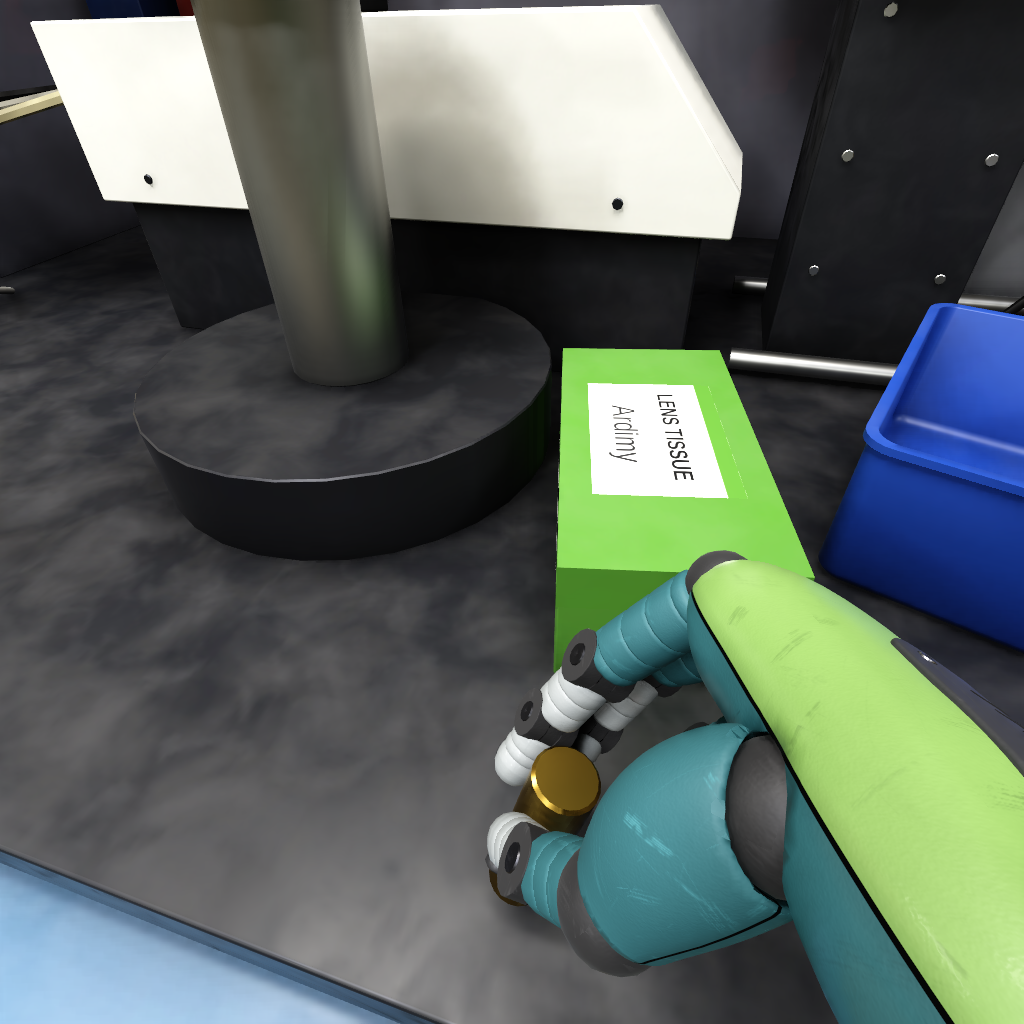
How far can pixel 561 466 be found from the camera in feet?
0.964

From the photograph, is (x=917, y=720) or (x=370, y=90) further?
(x=370, y=90)

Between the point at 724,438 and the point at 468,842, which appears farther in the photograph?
the point at 724,438

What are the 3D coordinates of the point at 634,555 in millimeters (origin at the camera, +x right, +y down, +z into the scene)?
(50, 18, 246)

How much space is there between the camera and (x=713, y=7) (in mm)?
676

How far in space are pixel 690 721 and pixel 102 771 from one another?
0.258m

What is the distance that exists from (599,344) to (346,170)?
9.65 inches

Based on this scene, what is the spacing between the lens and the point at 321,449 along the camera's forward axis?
0.336 m

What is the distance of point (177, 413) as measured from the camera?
1.213 ft

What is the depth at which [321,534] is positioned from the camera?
340 mm

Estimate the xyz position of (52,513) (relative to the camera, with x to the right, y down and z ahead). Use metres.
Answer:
(-0.301, 0.001, 0.393)

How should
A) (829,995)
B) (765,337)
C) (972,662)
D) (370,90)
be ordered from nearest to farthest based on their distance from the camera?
(829,995)
(972,662)
(370,90)
(765,337)

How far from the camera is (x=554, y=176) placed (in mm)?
420

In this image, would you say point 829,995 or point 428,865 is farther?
point 428,865

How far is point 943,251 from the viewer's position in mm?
449

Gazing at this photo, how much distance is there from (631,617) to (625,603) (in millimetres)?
103

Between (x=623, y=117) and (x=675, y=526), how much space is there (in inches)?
11.43

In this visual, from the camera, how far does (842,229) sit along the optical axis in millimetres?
459

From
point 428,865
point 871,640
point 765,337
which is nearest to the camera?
point 871,640

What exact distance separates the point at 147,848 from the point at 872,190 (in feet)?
1.913

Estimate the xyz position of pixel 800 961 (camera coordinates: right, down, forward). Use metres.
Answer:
(0.097, 0.152, 0.203)

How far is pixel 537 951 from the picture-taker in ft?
0.677

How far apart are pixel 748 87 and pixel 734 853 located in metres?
0.869
